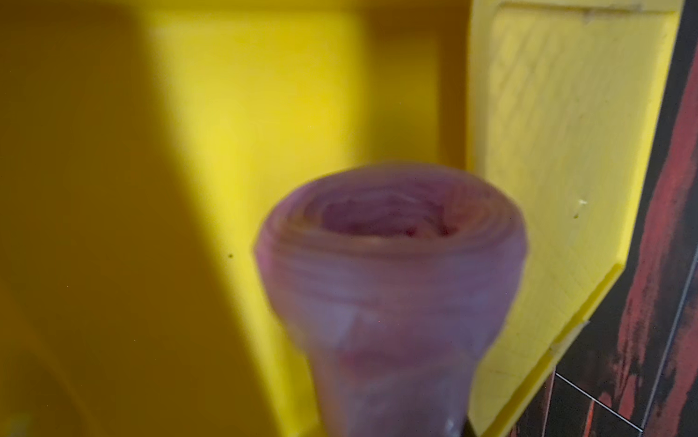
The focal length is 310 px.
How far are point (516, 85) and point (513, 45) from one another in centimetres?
1.1

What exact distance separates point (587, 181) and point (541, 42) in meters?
0.087

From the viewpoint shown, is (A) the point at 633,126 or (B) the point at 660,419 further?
(B) the point at 660,419

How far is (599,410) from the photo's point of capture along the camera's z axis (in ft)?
1.315

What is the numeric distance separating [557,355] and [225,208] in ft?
0.634

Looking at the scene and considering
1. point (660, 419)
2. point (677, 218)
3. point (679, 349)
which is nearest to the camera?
point (677, 218)

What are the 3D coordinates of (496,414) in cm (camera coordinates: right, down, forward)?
(7.4, 9.1, 15.1)

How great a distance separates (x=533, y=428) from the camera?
0.508 m

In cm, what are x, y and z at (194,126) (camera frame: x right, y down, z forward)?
(-4.4, -2.5, 9.8)

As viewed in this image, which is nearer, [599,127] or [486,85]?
[486,85]

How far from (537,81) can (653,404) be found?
46.8 centimetres

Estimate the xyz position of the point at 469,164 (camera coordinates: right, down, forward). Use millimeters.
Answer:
(36, -15, 90)

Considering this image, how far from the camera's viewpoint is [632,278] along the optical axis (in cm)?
33.0

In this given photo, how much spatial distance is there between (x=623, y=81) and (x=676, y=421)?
1.380 ft

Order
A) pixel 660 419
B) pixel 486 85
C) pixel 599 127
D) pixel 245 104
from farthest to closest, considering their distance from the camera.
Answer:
pixel 660 419
pixel 599 127
pixel 245 104
pixel 486 85

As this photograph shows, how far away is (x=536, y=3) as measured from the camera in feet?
0.268

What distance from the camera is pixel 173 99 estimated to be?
9.3 cm

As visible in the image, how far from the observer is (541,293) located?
0.147 metres

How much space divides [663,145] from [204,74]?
0.408 metres

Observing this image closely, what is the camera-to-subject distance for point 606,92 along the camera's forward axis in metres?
0.128

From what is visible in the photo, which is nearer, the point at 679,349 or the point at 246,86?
the point at 246,86

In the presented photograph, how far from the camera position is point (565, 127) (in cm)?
11.6

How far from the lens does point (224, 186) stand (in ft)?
0.356
